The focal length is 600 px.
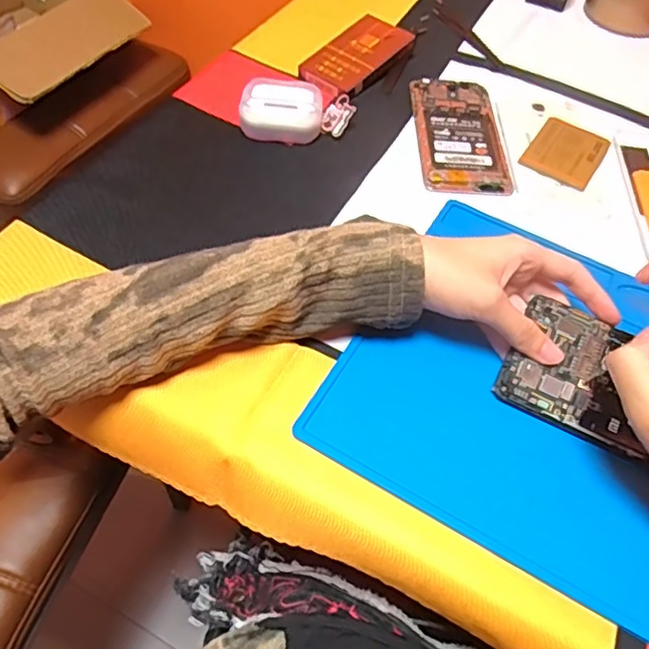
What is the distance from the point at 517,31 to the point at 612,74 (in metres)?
0.111

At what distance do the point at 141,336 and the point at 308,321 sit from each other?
96 millimetres

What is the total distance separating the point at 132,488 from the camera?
0.978 m

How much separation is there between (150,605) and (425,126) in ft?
2.967

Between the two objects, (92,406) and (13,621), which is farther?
(13,621)

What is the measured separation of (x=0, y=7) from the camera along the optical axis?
3.393 feet

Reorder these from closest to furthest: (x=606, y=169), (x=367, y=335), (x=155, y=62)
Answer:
(x=367, y=335) < (x=606, y=169) < (x=155, y=62)

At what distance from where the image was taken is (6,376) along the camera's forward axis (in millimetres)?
294

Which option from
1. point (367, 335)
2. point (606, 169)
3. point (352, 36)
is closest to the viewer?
point (367, 335)

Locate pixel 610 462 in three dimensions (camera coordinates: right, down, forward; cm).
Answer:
(16.0, 7.7, 33.5)

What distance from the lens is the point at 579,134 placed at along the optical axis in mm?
493

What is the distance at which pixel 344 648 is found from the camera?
34.1cm

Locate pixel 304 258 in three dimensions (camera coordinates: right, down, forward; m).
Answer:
(-0.011, -0.036, 0.330)

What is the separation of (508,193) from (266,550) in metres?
0.327

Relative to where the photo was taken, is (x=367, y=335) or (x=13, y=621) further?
(x=13, y=621)

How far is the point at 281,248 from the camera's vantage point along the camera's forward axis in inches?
13.05

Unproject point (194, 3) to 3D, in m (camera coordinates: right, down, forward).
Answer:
(-0.258, -0.636, 1.184)

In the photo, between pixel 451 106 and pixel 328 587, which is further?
pixel 451 106

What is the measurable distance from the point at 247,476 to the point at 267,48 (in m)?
0.427

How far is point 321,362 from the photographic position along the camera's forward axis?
1.187 ft

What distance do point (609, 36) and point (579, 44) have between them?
0.036m

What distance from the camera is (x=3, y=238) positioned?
40.8 cm

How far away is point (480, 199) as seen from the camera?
1.499ft
